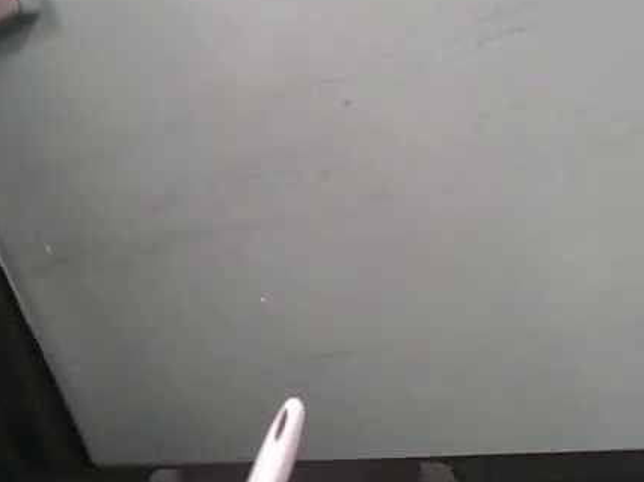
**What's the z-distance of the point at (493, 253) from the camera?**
It's 0.687 meters away.

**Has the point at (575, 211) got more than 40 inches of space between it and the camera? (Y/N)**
N

